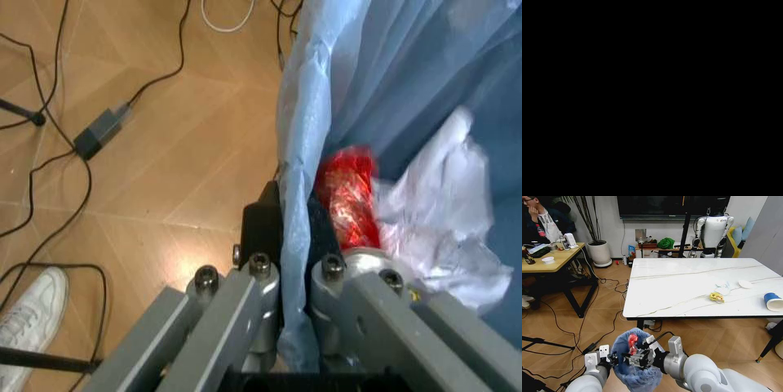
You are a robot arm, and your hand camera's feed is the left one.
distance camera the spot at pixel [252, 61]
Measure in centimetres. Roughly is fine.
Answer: 94 cm
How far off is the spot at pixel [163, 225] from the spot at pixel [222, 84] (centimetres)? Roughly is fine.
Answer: 41 cm
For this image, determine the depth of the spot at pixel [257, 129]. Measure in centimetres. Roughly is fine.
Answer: 88 cm
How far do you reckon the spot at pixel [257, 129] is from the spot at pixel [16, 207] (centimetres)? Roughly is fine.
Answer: 71 cm
